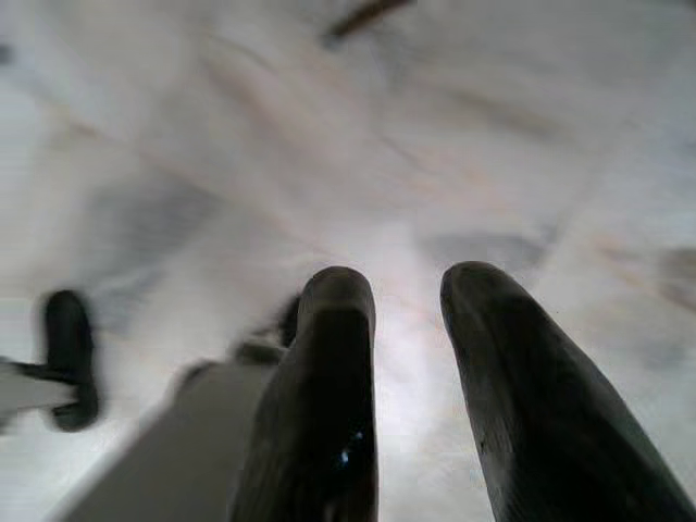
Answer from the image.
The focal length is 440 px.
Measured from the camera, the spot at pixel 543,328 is 69 mm away.
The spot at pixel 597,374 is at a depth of 65 mm.
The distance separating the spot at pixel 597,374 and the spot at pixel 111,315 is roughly 695 mm.
